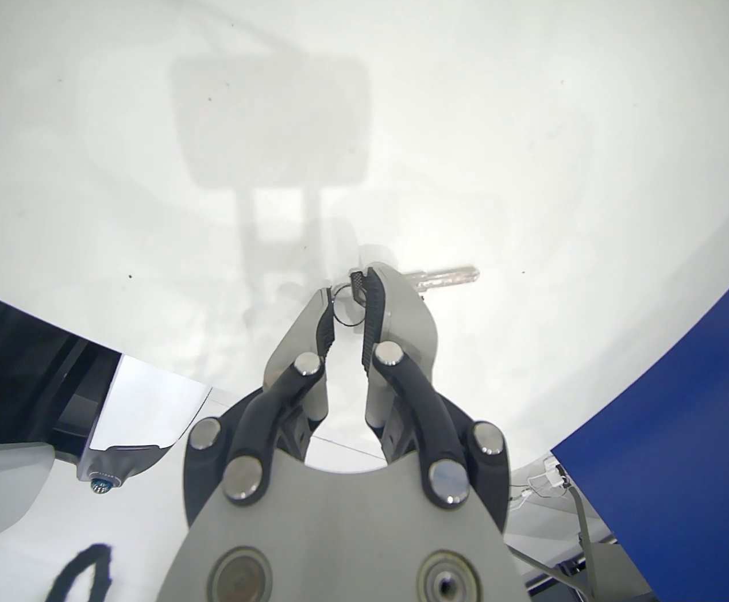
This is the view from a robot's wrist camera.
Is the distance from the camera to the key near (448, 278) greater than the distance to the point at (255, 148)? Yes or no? yes
